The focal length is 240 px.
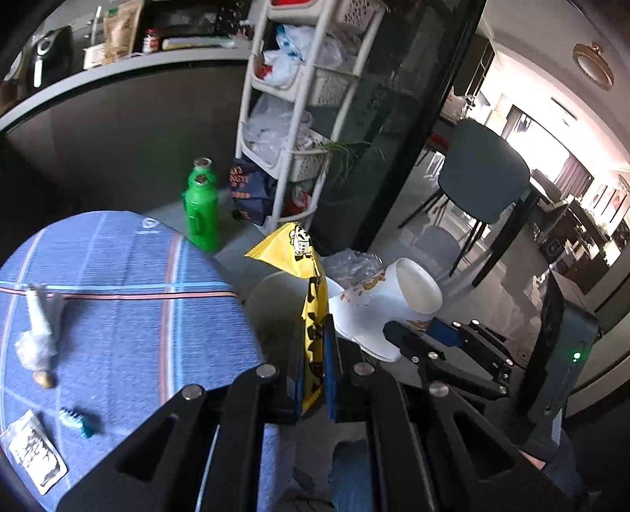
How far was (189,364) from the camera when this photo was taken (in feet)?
0.668

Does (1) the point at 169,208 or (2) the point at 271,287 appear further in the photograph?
(1) the point at 169,208

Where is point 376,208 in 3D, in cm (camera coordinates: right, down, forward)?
(21.7, -19.2, 83.3)

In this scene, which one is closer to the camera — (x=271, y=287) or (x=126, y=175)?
(x=271, y=287)

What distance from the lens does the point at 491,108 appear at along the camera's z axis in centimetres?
280.7

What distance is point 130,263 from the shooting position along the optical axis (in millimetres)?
251

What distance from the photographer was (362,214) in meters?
0.886

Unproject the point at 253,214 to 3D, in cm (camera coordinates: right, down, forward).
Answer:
(-24.8, -19.0, 94.6)

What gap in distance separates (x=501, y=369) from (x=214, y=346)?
269 mm

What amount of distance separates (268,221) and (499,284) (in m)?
1.810

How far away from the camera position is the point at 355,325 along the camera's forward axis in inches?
7.52

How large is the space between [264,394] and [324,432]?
768 millimetres

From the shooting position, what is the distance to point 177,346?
21.1 centimetres

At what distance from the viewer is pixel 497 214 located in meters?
1.049

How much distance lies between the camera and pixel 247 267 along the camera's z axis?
98.4cm

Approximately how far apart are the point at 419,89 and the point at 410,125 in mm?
122

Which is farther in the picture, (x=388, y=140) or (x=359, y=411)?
(x=388, y=140)

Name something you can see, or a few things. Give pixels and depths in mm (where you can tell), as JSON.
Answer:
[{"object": "white basket rack", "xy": [299, 110], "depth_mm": 596}, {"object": "round blue tablecloth", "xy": [118, 327], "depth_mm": 198}, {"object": "crumpled white wrapper", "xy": [37, 335]}, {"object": "yellow snack bag", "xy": [305, 272], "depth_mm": 141}, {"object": "dark chair", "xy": [480, 185], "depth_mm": 1021}, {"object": "small sachet", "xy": [34, 453]}]
